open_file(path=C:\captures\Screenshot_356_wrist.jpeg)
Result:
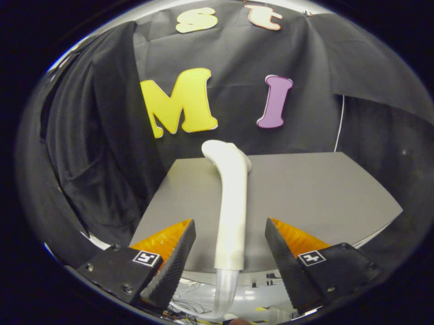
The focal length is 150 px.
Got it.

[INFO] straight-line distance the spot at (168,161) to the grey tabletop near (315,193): 0.629 metres.
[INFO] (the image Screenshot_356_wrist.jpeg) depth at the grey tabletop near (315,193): 0.202 metres.
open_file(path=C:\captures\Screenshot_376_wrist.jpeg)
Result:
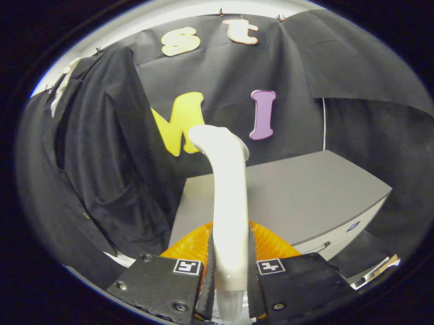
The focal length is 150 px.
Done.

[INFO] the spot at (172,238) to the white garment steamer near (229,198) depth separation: 0.092 metres.
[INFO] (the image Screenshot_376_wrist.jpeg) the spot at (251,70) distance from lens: 0.541 metres.
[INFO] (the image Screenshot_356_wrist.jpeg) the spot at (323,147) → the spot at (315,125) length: 0.156 metres.
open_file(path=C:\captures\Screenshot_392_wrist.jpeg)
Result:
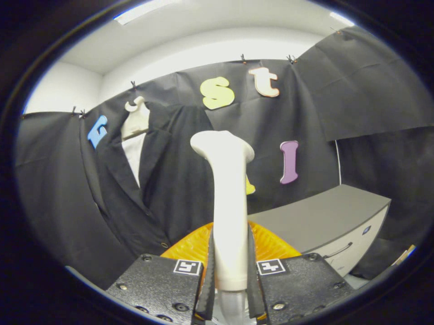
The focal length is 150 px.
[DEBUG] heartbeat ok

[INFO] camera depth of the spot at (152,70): 0.840 metres.
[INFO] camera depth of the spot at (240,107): 0.792 metres.
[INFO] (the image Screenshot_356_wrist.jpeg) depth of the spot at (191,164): 0.355 metres.
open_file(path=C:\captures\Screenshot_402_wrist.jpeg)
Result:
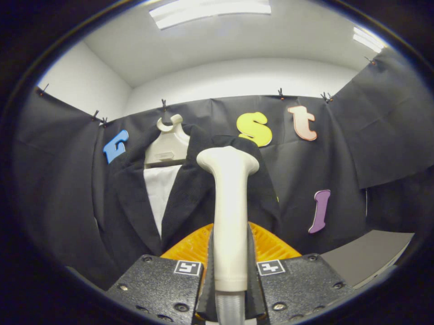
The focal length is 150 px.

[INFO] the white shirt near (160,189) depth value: 0.249 metres.
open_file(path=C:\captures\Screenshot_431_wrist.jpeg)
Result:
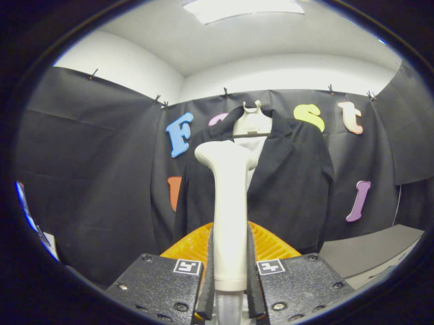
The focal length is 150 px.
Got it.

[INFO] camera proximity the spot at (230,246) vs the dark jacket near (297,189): The spot at (230,246).
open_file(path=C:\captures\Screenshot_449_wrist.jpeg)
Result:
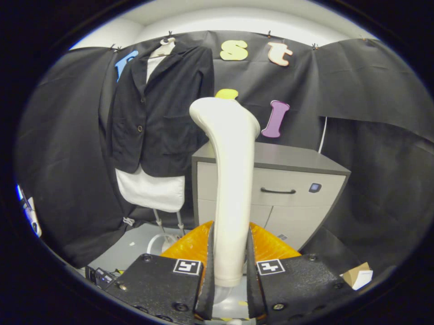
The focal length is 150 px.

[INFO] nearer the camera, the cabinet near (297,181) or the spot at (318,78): The cabinet near (297,181).
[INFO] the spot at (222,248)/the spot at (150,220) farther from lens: The spot at (150,220).
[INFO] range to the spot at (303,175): 0.379 metres.
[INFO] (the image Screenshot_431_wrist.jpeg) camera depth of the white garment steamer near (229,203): 0.127 metres.
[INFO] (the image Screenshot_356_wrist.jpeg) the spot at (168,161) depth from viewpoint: 0.680 metres.
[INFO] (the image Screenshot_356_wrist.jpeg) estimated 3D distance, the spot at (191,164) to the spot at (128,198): 0.184 metres.
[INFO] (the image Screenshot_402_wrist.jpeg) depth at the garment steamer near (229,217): 0.113 metres.
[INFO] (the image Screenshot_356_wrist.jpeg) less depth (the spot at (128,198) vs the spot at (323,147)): The spot at (128,198).
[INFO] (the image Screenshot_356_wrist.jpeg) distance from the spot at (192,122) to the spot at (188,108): 0.070 metres.
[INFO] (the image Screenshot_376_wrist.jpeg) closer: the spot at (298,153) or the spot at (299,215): The spot at (299,215).
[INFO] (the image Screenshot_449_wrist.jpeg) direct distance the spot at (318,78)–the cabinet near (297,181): 0.900 metres.
